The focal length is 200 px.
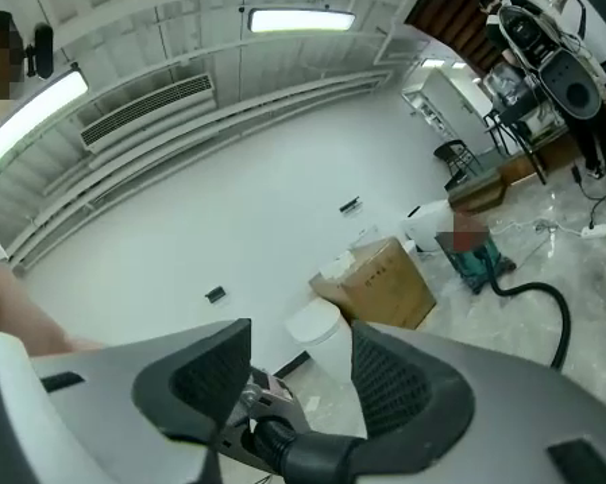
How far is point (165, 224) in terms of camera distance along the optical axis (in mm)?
1882

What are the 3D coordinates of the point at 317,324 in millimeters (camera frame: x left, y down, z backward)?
(-102, 565, -1364)

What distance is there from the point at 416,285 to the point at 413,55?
13.434 ft

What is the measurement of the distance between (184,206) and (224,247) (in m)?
0.635

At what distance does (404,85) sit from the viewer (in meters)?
3.420

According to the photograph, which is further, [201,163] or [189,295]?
[201,163]

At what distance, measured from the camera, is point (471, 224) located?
117.5 cm

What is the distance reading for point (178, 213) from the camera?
193.7 cm

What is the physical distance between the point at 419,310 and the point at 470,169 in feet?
9.058

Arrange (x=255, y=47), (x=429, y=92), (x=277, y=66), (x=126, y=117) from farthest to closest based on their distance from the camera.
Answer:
(x=429, y=92)
(x=277, y=66)
(x=255, y=47)
(x=126, y=117)

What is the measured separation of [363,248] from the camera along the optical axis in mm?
1802

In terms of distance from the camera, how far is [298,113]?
2548mm

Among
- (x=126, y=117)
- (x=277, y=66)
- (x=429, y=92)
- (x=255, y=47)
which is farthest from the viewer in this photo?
(x=429, y=92)

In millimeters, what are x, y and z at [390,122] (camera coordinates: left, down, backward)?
(-1523, -2023, -2982)

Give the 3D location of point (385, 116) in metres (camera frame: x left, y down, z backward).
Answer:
(-1.437, -2.125, -2.981)

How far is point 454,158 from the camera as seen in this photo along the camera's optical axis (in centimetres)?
269.5

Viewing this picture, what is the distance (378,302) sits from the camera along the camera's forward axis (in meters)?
1.313

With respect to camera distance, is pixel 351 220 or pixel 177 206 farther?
pixel 351 220

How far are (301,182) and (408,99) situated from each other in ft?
10.681

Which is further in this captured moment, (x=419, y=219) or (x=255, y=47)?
(x=419, y=219)

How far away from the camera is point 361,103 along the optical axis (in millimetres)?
2913

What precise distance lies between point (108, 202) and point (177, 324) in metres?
1.499

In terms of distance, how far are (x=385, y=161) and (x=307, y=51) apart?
6.007 ft
